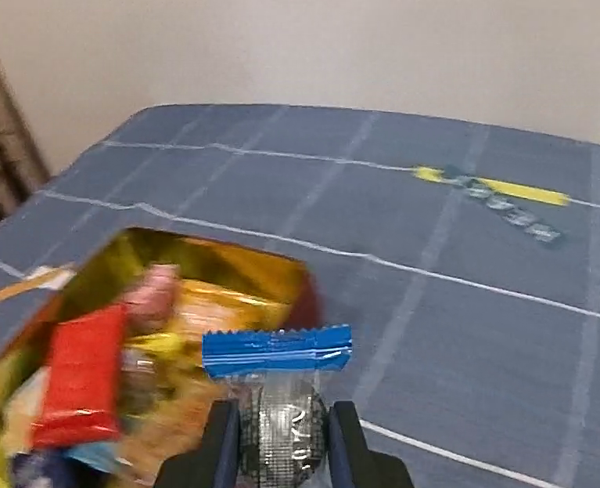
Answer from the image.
Operator: which one is more distant the spot at pixel (382,480) or the spot at pixel (468,158)
Robot: spot at pixel (468,158)
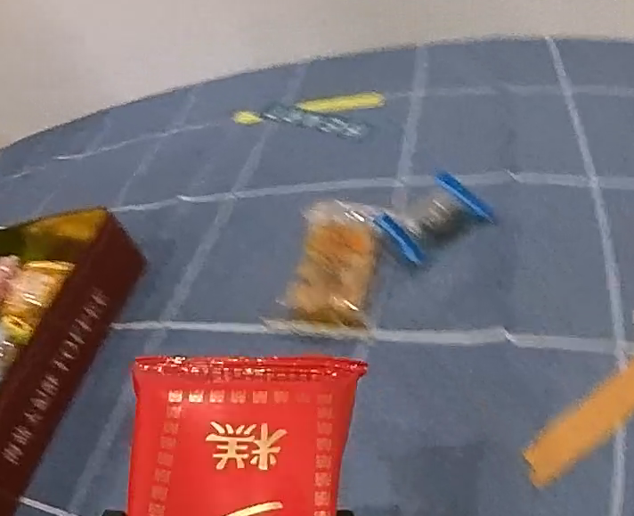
Operator: which one is more distant the spot at pixel (431,207) or the spot at pixel (39,141)
Robot: spot at pixel (39,141)
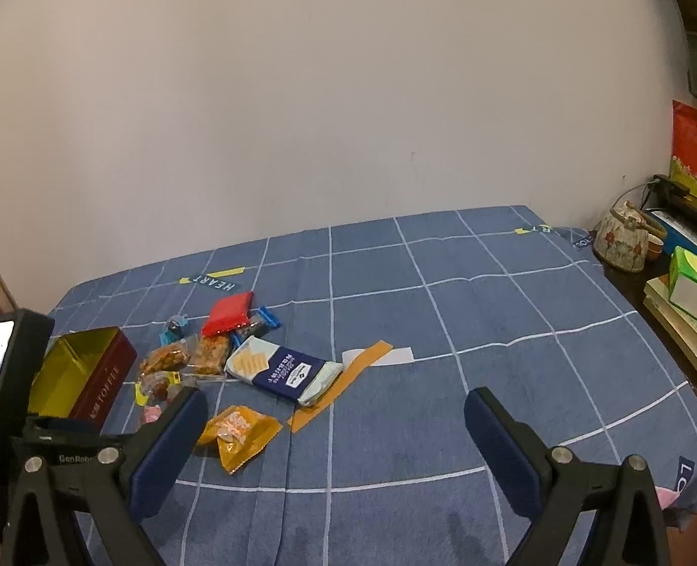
Operator: which one is more distant the spot at pixel (176,206) or the spot at pixel (370,543)
Robot: spot at pixel (176,206)
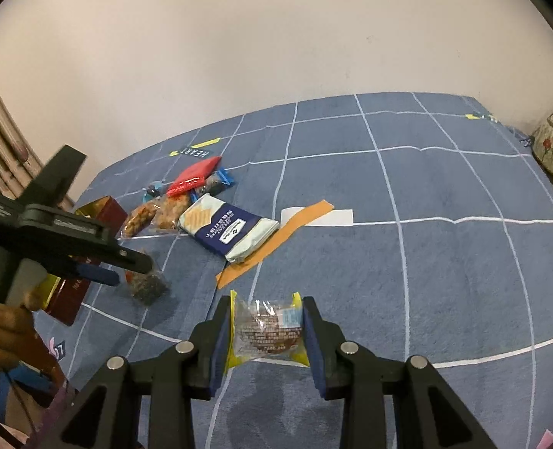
Operator: which one is more distant the spot at pixel (152,234) or the spot at pixel (218,68)
Robot: spot at pixel (218,68)
